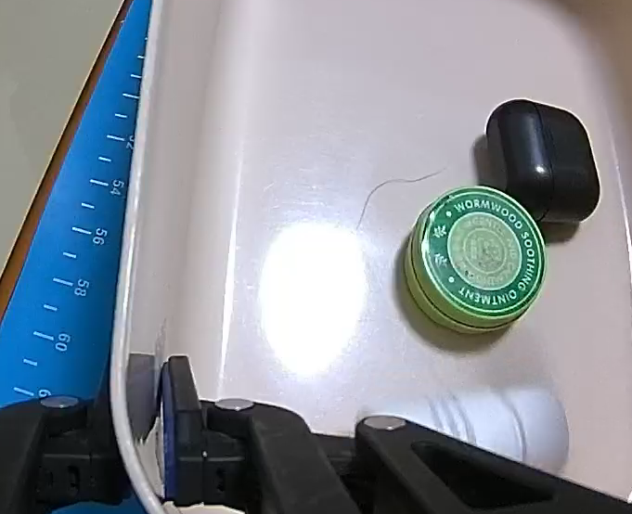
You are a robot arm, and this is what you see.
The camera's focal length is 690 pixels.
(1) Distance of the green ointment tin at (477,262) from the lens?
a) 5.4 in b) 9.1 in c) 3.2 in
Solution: b)
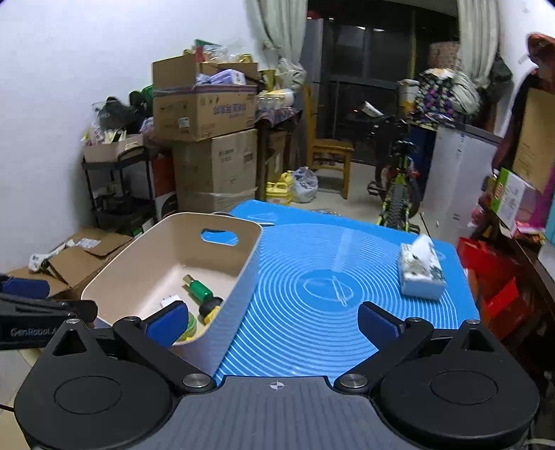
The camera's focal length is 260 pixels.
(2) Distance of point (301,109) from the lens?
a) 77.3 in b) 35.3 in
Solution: a)
